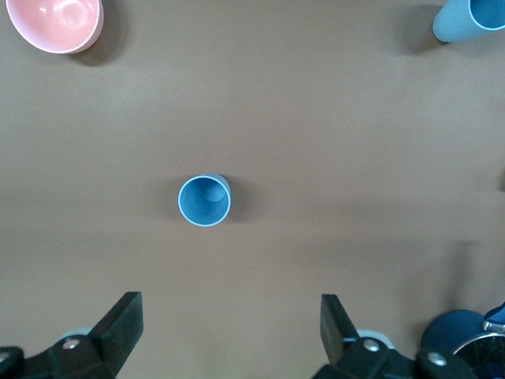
Q: In this picture, the cup near (205,200) is left of the gripper or right?
A: Left
Q: How far forward, along the gripper's axis, is the cup near (205,200) from the tips of the jaws?
A: 15.4 in
